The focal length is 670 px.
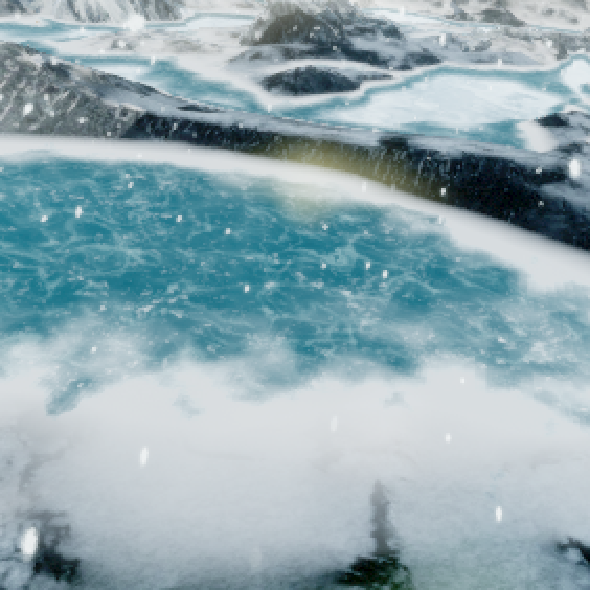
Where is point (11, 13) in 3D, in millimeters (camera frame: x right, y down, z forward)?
(-6822, -6852, 16773)

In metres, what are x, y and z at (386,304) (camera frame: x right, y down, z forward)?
(0.95, 0.09, 6.79)

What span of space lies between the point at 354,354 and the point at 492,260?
2546 mm

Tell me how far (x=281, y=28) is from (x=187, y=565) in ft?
46.9

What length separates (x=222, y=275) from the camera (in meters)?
7.20

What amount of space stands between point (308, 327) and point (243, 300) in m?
0.79

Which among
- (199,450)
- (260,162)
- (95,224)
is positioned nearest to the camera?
(199,450)

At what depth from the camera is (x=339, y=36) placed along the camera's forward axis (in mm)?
15964

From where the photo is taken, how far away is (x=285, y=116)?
38.8 feet

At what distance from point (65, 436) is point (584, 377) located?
4.31 m

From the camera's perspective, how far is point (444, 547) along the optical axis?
3.93 metres

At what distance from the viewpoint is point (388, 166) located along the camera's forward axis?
29.9ft

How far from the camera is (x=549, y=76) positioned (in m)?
16.4

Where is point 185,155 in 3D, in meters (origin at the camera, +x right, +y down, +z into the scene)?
(-1.51, -1.96, 9.52)

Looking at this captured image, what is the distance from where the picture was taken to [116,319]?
6360 millimetres

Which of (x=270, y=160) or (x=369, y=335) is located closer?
(x=369, y=335)

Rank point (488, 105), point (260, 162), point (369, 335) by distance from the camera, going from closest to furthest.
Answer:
point (369, 335), point (260, 162), point (488, 105)

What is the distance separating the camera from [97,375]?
18.2 ft

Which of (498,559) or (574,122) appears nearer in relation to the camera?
(498,559)

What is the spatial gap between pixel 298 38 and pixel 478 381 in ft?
40.2

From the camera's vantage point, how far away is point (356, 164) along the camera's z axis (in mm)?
9291

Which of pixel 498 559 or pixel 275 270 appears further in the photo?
pixel 275 270

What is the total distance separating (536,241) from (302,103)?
20.0 ft
